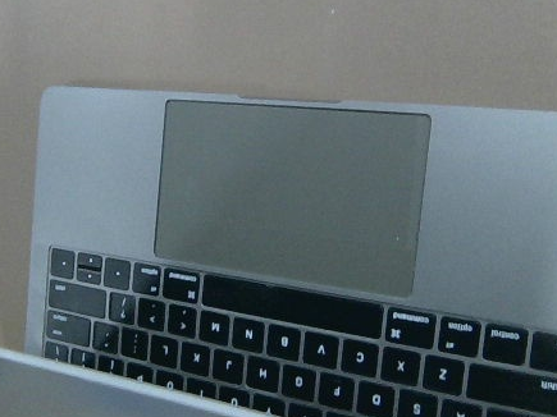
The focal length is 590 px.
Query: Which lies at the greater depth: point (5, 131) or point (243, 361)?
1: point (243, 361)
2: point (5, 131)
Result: 2
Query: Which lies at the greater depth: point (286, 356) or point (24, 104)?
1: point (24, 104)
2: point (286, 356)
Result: 1
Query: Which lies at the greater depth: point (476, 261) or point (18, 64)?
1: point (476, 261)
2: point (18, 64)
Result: 2
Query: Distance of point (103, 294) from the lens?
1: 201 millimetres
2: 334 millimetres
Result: 2
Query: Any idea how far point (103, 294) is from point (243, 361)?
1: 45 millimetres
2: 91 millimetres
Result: 2
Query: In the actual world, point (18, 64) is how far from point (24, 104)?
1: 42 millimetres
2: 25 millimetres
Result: 2
